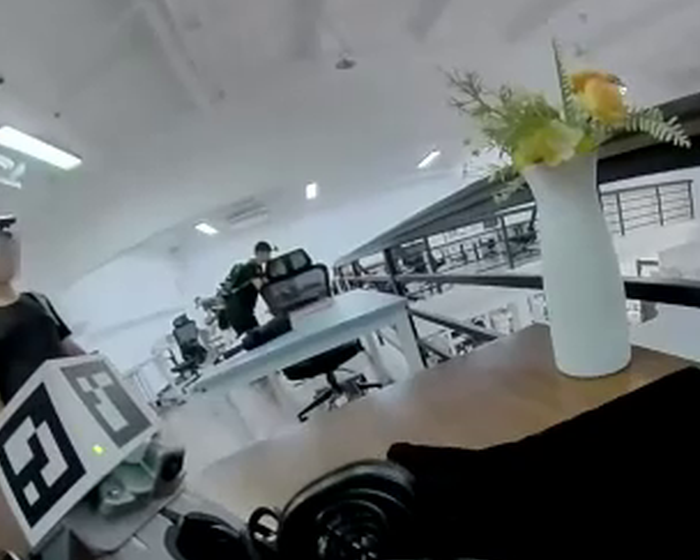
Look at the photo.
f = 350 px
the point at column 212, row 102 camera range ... 4197mm.
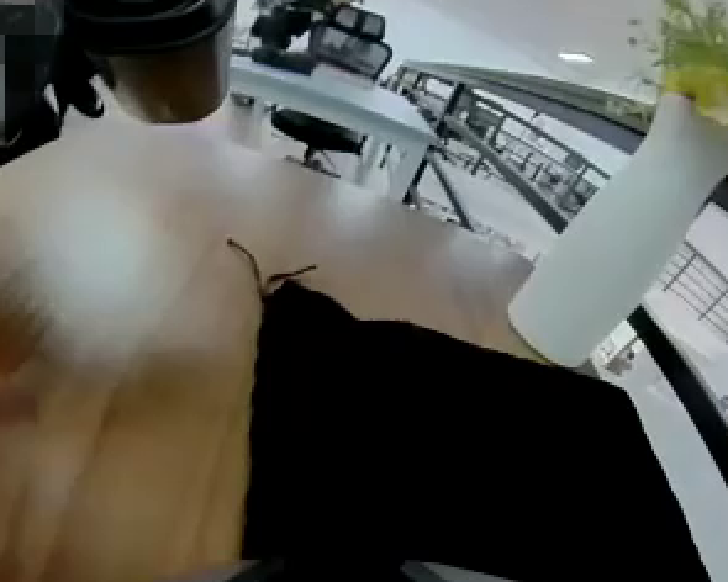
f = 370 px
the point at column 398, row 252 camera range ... 372mm.
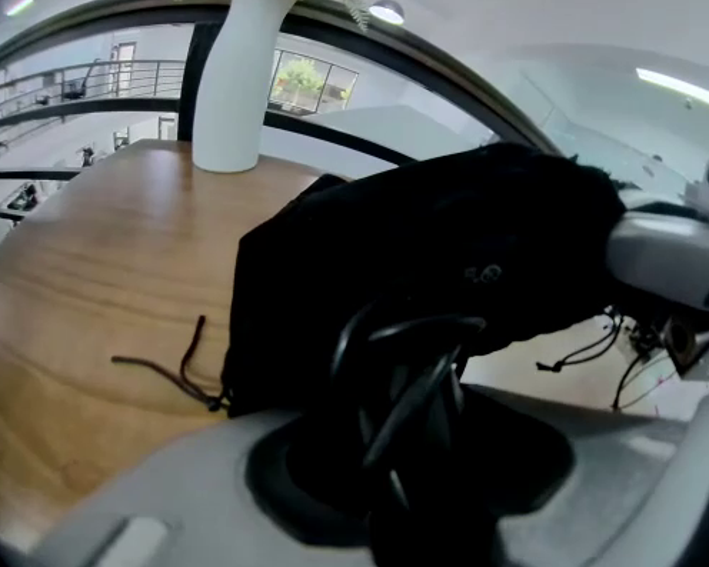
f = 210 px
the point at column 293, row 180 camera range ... 304mm.
